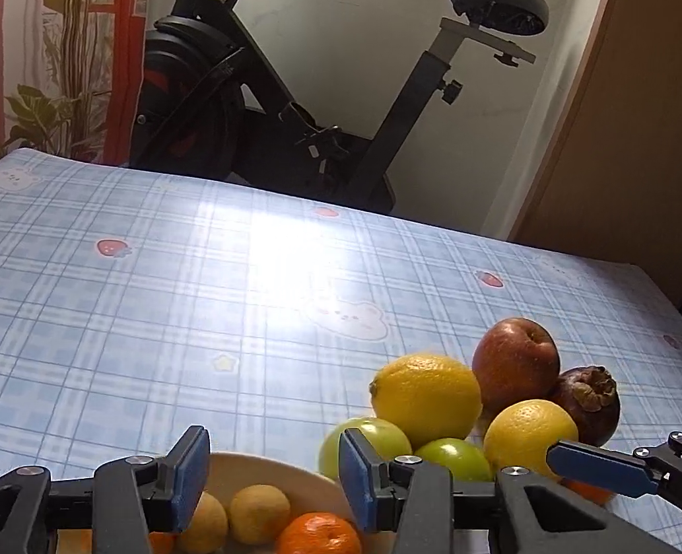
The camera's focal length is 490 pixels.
Roughly how far is the spot at pixel (341, 60) from the black exercise bike near (258, 74) in the actual scene (inches)? Roughly is fine. Don't use digits.
Twelve inches.
From where the camera is, is the black exercise bike near (258, 74) the more distant one compared to the spot at pixel (681, 277)?
Yep.
What is the distance between the camera and the spot at pixel (341, 60) (inches)? Roughly is fine. Don't use digits.
Forty-nine inches.
Say how much deeper the spot at pixel (664, 333) sits than the spot at pixel (427, 312). (Unit: inches) Roughly is fine. Don't use digits.
Four inches.
